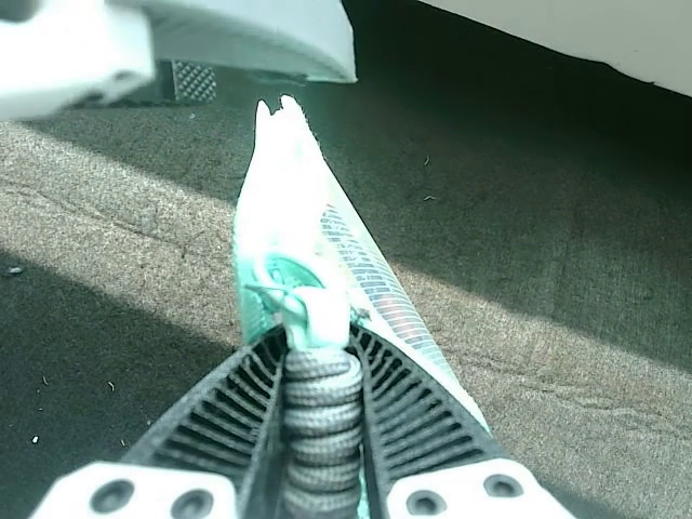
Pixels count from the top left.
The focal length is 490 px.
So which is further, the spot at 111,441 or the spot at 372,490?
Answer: spot at 111,441
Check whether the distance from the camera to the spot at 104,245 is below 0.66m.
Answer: yes
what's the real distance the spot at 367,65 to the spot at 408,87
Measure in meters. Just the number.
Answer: 0.030
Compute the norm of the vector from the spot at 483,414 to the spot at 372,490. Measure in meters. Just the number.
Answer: 0.210
